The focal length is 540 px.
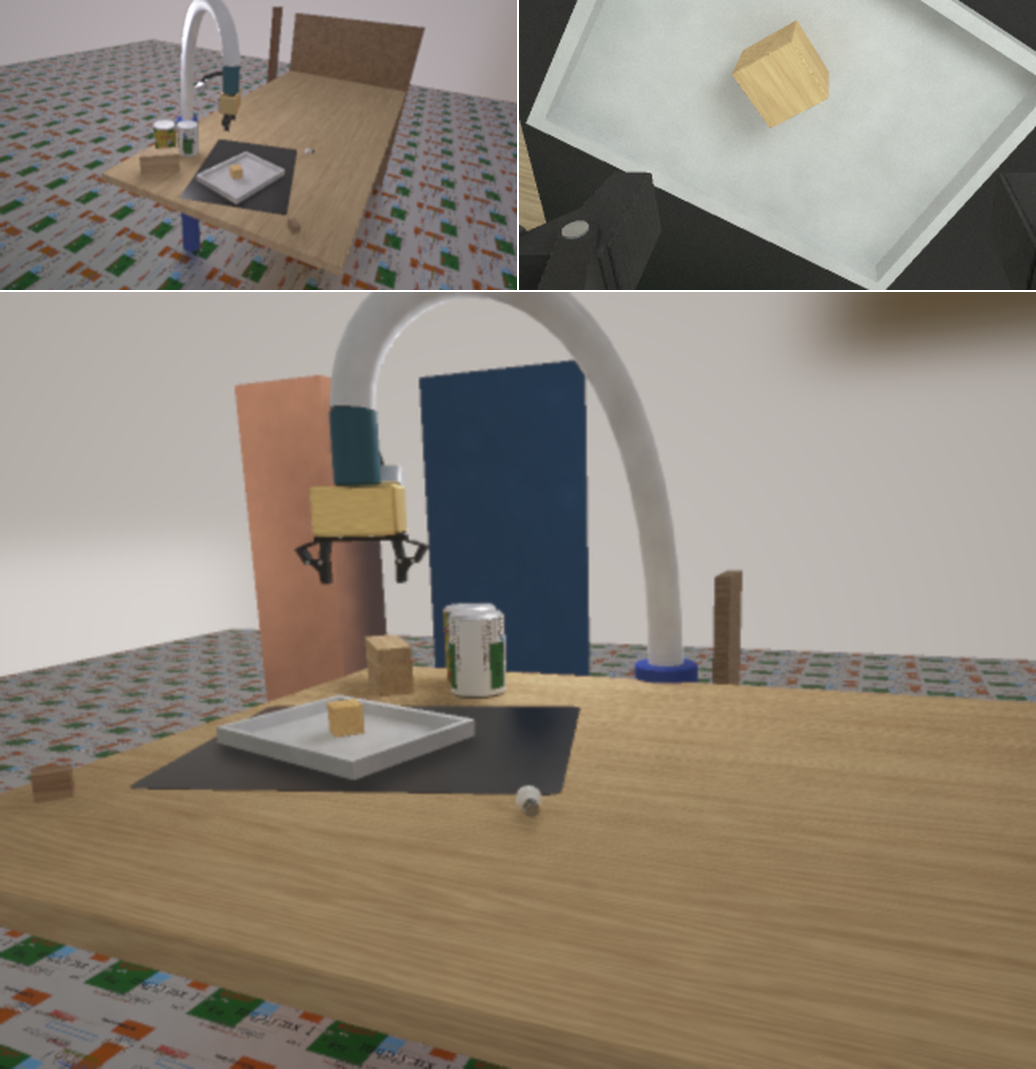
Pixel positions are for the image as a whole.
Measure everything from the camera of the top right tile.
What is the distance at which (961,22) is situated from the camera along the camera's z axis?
247mm

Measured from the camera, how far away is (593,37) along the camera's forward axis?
0.942ft

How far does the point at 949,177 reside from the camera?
1.014 ft

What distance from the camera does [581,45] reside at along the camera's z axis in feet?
0.929

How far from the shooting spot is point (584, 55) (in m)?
0.293

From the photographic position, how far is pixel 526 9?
286 mm

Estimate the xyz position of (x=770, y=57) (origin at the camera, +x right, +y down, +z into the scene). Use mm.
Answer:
(-3, -40, 247)

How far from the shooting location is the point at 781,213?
0.334 meters

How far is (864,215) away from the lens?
1.080 feet

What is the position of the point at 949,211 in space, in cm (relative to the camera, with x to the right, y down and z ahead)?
(9.9, 3.8, 30.3)
